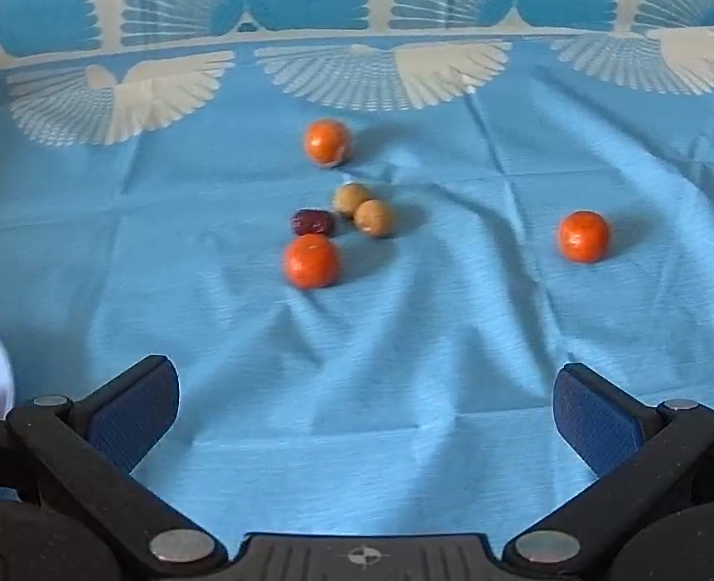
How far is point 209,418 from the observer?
1.148ft

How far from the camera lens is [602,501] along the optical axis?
0.07 metres

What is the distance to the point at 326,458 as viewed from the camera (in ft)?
1.08

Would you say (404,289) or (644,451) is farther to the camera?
(404,289)

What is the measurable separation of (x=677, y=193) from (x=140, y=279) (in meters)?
0.42

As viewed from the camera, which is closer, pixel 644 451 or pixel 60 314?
pixel 644 451

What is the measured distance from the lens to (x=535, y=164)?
0.49m

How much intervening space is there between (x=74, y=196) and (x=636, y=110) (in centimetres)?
52.5

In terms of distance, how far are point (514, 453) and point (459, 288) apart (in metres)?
0.13

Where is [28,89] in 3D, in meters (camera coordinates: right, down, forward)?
(-0.384, -0.223, 0.621)

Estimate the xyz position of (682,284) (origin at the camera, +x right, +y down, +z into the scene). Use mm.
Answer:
(227, 1, 393)

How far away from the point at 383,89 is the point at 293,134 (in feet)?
0.36

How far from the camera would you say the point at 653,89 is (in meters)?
0.56

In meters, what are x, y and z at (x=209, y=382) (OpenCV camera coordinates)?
(-0.089, 0.057, 0.367)

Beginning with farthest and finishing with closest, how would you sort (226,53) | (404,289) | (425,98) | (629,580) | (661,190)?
(226,53) > (425,98) > (661,190) > (404,289) > (629,580)

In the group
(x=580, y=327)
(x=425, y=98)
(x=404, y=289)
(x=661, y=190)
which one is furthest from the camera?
(x=425, y=98)

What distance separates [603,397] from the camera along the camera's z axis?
0.367 feet

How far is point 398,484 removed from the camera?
314mm

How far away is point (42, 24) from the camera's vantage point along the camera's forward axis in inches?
23.23

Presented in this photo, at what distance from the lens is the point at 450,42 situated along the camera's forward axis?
0.63 meters

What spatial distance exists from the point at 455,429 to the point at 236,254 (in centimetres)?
20.8

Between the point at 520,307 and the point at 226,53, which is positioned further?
the point at 226,53

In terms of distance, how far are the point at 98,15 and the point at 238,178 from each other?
29.5 cm
